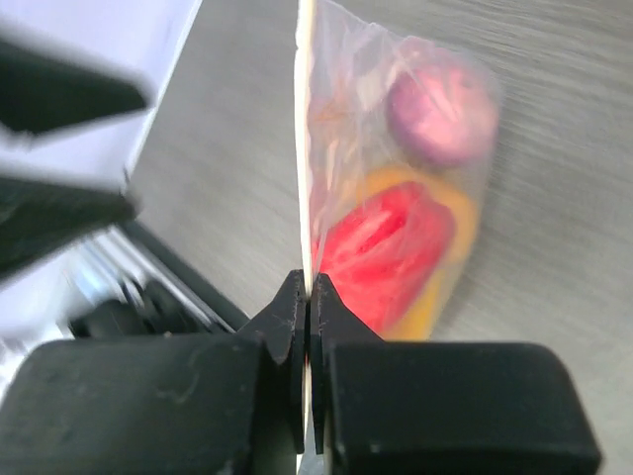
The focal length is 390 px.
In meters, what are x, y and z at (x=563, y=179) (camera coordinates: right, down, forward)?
(0.217, -0.051, 0.339)

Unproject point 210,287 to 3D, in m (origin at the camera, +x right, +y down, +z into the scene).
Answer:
(-0.145, 0.068, 0.521)

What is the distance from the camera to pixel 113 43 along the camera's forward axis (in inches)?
22.07

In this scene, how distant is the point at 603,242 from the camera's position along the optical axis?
322 mm

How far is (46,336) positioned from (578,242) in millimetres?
812

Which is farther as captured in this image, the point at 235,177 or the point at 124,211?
the point at 235,177

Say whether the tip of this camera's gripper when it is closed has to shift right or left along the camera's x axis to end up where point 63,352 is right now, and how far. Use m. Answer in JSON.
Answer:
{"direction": "left", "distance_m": 0.020}

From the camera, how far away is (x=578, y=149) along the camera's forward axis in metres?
0.335

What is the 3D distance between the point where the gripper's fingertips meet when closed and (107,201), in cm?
7.9

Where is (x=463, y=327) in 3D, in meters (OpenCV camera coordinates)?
(0.139, 0.086, 0.369)

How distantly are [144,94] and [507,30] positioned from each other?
0.351 metres

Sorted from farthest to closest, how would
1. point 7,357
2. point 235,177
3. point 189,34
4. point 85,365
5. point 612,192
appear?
1. point 7,357
2. point 189,34
3. point 235,177
4. point 612,192
5. point 85,365

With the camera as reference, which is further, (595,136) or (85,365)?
(595,136)

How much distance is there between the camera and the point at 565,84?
0.342 metres

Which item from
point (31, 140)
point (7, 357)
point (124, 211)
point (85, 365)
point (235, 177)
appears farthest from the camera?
point (7, 357)

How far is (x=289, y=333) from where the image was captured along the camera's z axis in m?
0.087

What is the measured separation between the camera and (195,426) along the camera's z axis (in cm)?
3.0

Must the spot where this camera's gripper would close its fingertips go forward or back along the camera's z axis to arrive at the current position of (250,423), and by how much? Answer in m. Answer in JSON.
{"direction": "back", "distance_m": 0.114}

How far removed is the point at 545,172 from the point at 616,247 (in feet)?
0.276

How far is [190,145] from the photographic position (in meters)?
0.553

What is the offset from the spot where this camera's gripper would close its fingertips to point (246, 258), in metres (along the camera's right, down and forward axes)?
(-0.088, 0.010, 0.345)

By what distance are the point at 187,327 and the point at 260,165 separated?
23.2cm

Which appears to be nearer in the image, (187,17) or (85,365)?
(85,365)

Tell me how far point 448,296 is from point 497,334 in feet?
0.181

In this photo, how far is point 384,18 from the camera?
0.426m

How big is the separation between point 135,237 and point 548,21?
0.588 meters

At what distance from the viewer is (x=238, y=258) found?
500mm
